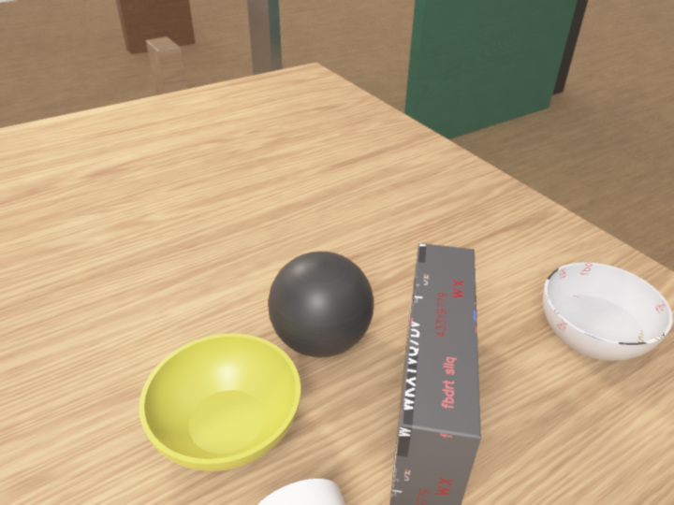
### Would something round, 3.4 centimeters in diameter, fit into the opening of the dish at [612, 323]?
yep

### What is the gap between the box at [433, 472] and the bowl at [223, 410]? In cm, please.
5.4

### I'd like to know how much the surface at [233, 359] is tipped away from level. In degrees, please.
51

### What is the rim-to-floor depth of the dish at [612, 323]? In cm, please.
2.3

